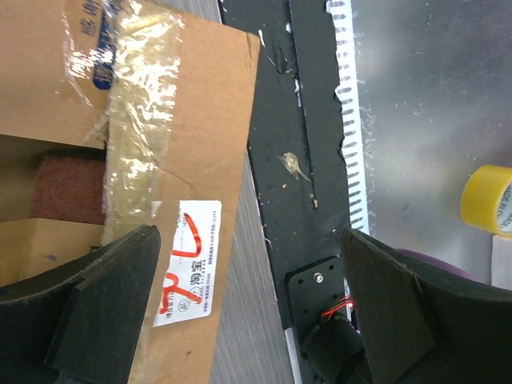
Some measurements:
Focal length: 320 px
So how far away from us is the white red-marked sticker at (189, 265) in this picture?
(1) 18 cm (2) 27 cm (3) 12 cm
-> (1)
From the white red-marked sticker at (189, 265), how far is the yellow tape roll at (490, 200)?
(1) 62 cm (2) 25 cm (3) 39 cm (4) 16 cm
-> (3)
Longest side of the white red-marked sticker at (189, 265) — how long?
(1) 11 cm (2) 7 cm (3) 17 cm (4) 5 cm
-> (2)
